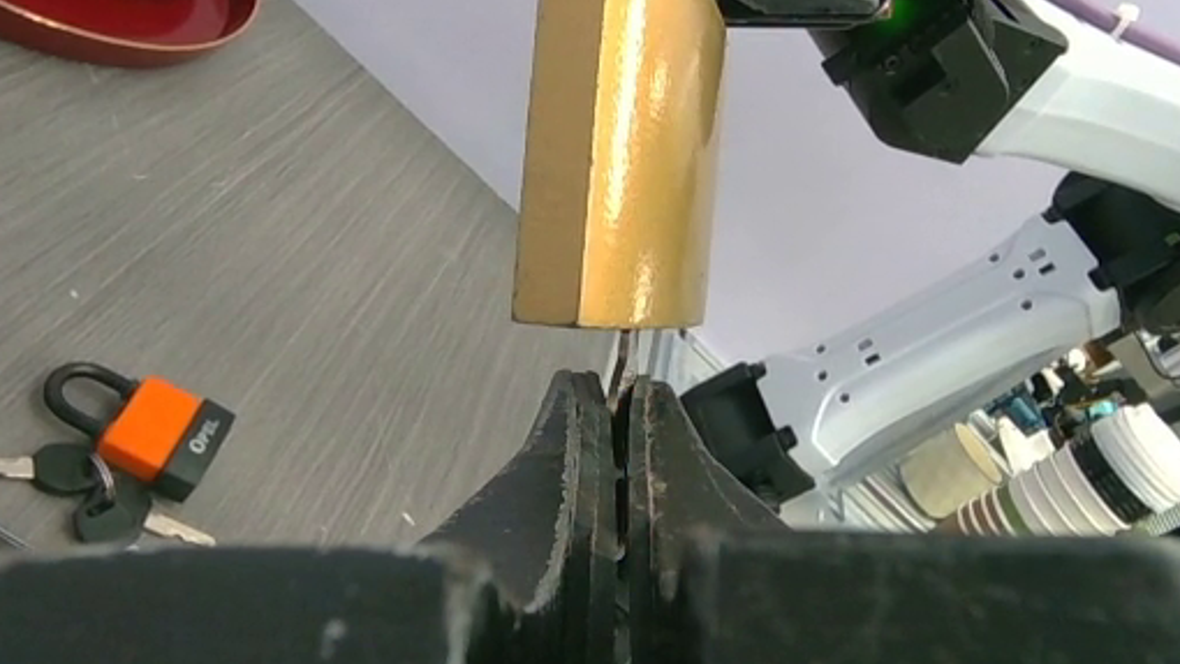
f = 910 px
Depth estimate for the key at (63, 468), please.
Approximately 0.354 meters.

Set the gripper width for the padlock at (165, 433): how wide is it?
Approximately 0.038 meters.

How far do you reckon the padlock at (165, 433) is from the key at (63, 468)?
Approximately 0.039 meters.

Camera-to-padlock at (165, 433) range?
Approximately 0.379 meters.

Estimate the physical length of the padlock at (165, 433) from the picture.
Approximately 0.073 meters.

